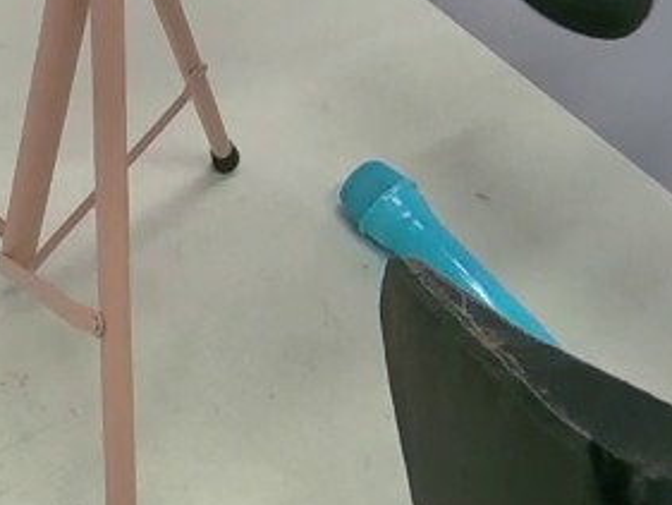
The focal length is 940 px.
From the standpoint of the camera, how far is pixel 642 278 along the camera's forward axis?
0.746 m

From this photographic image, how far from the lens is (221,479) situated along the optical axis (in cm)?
50.4

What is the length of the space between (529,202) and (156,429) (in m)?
0.380

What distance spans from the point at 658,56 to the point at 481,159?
7.93 inches

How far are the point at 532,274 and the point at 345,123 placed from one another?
18.2 cm

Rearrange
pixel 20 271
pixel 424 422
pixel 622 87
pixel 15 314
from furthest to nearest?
pixel 622 87, pixel 15 314, pixel 20 271, pixel 424 422

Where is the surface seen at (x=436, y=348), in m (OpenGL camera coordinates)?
(0.012, -0.011, -0.119)

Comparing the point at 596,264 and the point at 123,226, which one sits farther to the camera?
the point at 596,264

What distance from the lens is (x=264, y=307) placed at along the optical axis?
0.594 meters

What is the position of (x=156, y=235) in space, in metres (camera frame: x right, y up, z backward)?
(-0.116, 0.011, -0.602)

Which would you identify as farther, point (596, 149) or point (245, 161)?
point (596, 149)

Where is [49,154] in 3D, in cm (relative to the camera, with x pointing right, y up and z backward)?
(-13.0, 4.4, -41.3)

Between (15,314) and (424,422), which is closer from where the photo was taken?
(424,422)

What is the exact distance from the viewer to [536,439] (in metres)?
0.085

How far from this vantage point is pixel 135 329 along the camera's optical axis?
54.7cm

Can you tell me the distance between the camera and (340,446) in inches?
21.51

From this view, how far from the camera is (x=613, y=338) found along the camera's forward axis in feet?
2.259

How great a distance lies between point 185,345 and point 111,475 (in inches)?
6.38

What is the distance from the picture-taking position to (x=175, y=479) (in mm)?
494

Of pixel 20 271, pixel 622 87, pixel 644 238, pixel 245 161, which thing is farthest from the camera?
pixel 622 87

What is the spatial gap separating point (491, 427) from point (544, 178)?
2.343ft

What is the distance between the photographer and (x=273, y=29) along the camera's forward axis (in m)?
0.811

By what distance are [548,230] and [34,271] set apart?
409 mm
